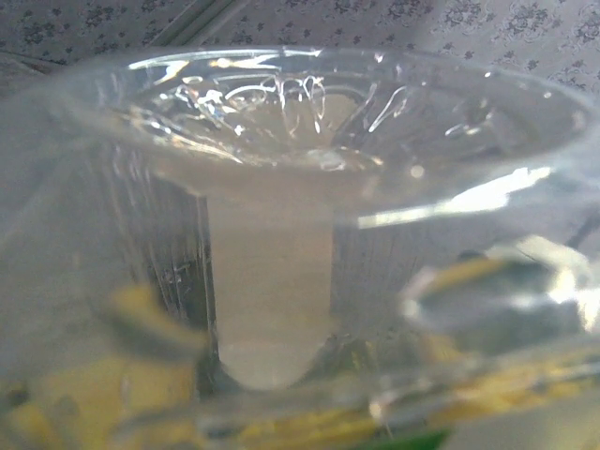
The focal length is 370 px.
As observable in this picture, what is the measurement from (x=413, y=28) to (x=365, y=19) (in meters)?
0.08

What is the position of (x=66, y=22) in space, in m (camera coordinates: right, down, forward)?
(-0.349, -0.298, 0.533)

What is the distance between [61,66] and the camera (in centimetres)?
59.4

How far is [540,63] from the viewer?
51.8 centimetres

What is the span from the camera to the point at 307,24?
2.004 ft

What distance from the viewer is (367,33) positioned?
0.58 meters

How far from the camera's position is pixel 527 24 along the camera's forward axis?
1.684 feet

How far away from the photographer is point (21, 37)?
0.52 metres

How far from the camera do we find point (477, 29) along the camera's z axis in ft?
1.75

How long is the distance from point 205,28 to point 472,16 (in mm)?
445

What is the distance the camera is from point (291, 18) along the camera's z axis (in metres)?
0.62

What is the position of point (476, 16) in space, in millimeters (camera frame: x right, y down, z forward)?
(251, -305, 531)

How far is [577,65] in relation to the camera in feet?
1.66

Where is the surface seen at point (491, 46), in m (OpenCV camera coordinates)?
(0.274, -0.262, 0.532)
